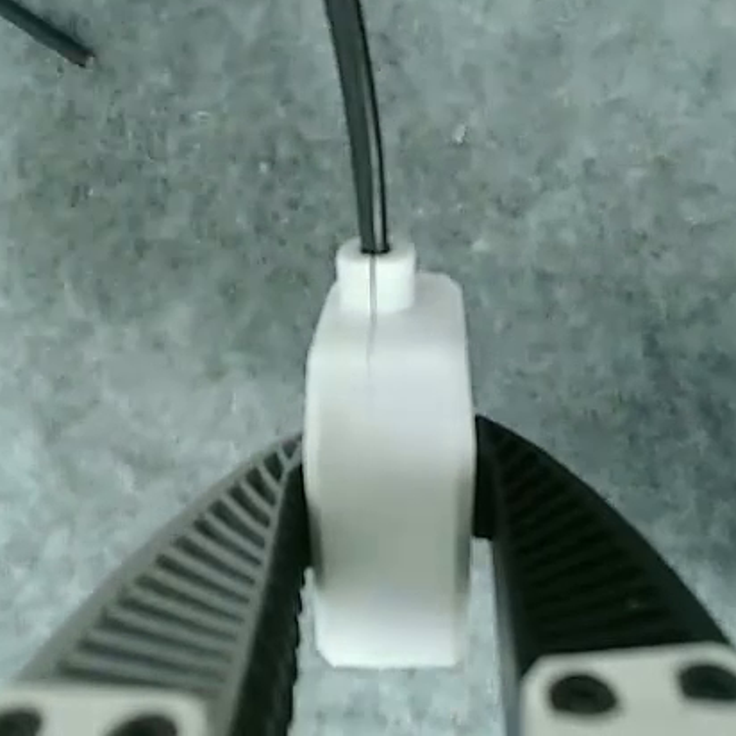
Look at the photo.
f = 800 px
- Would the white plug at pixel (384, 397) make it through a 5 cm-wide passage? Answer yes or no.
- yes
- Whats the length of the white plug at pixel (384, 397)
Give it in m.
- about 0.060 m
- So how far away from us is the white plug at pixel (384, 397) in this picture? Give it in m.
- about 0.105 m
